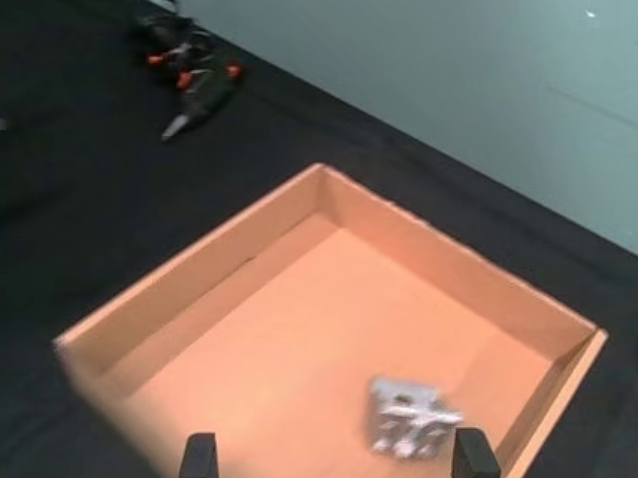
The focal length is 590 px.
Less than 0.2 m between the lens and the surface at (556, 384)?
No.
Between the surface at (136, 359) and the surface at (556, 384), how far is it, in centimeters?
23.0 cm.
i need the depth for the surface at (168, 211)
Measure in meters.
0.406 m.
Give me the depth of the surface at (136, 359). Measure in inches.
12.5 in.
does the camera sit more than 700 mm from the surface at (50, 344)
No.
